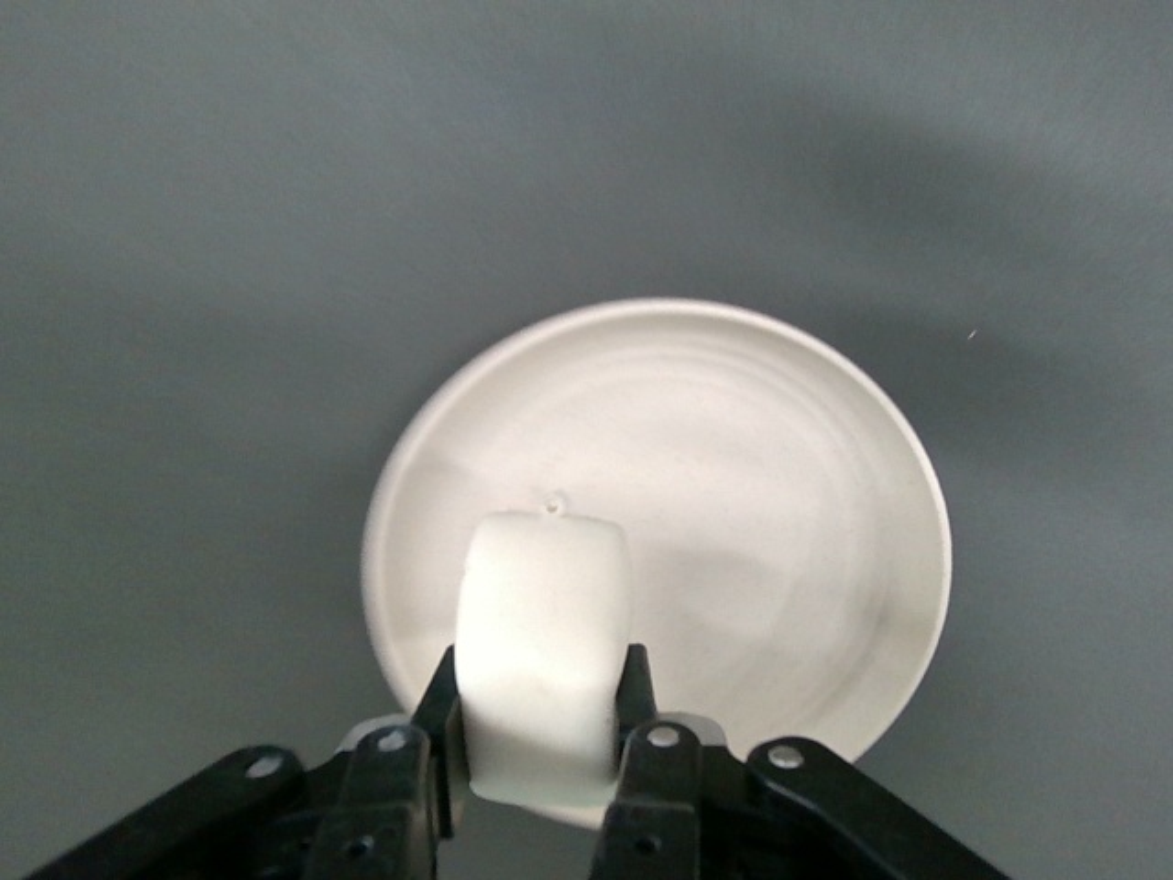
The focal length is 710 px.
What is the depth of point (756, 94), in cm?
23.1
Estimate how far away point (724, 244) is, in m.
0.243
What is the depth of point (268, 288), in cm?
24.8
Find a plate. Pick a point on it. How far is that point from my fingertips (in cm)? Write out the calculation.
Where the fingertips would meet: at (547, 716), depth ~ 16.4 cm
Plate: at (767, 484), depth ~ 26.1 cm
Forward = object depth - fingertip depth = 26.1 - 16.4 = 9.7 cm
Right of the fingertips ~ 7.5 cm
Down from the fingertips ~ -4.9 cm
Distance = sqrt(forward**2 + right**2 + down**2) = sqrt(9.7**2 + 7.5**2 + (-4.9)**2) = 13.2 cm
